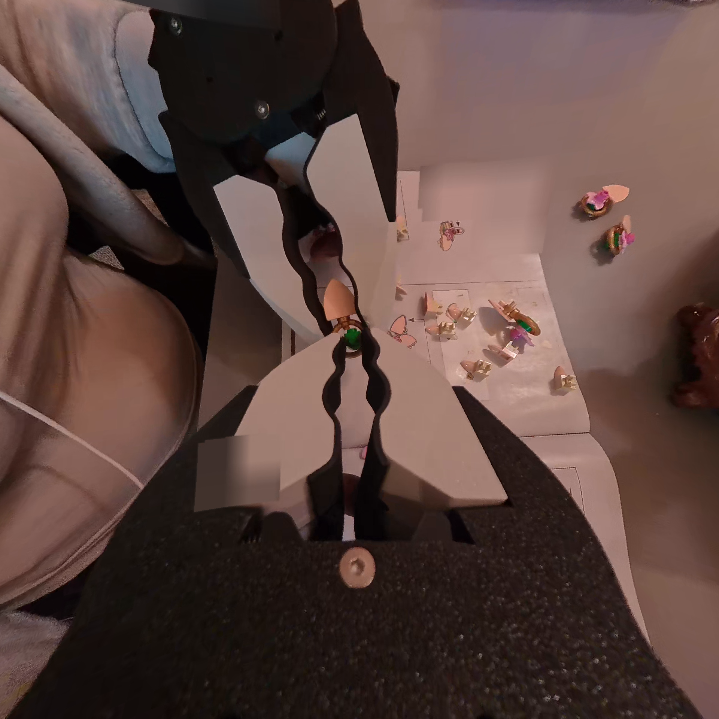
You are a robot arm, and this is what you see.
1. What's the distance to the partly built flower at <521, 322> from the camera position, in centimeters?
18.3
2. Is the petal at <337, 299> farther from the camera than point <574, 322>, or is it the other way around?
point <574, 322>
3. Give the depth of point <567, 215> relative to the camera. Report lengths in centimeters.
22.5
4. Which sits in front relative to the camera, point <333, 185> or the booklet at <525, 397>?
point <333, 185>
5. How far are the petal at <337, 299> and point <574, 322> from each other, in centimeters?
16.1
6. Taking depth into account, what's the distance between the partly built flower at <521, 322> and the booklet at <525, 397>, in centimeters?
4.5
